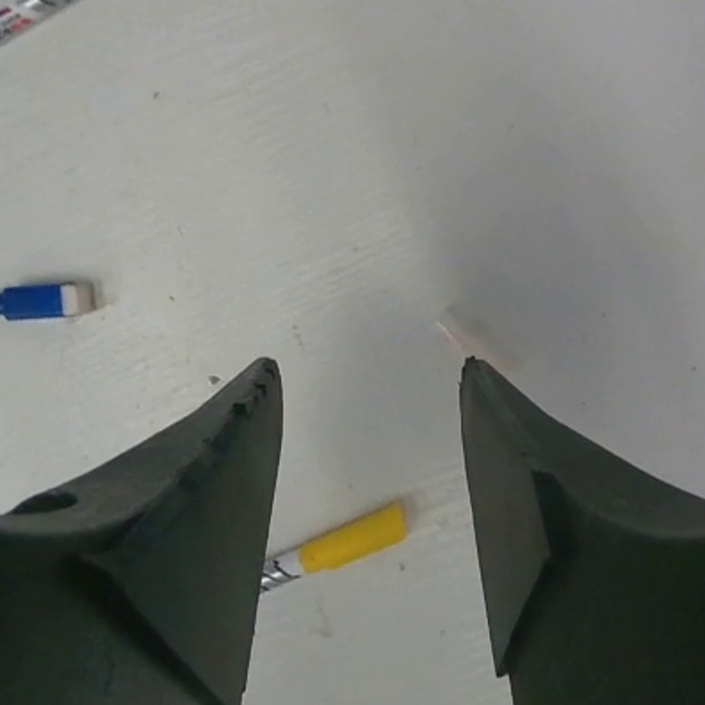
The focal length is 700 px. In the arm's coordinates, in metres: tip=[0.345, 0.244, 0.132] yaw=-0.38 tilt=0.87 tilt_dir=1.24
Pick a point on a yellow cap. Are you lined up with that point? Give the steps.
Yellow cap: at (381, 529)
Going straight down, the gripper lands at: (391, 336)
Gap right in the picture ≈ -0.004 m
Gap up in the picture ≈ -0.071 m
Picture right, in the arm's axes = (cos(yaw), sin(yaw)) = (cos(-0.38), sin(-0.38)) = (0.929, -0.371)
Picture up, in the arm's axes = (-sin(yaw), cos(yaw)) = (0.371, 0.929)
Move = gap right × picture right + gap up × picture up = -0.004 × (0.929, -0.371) + (-0.071) × (0.371, 0.929) = (-0.030, -0.064) m
Target = tip + move = (0.345, 0.244) + (-0.030, -0.064) = (0.315, 0.180) m
Length of the move = √((-0.030)² + (-0.064)²) = 0.071 m
Lined up (within 0.02 m)? 0.071 ≥ 0.02, so no
